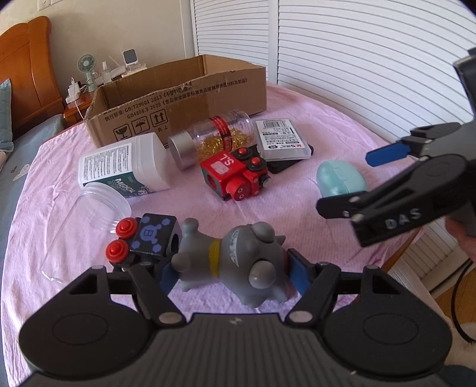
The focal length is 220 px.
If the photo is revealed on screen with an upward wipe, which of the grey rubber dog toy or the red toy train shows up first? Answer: the grey rubber dog toy
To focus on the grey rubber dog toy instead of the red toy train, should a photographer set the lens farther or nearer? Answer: nearer
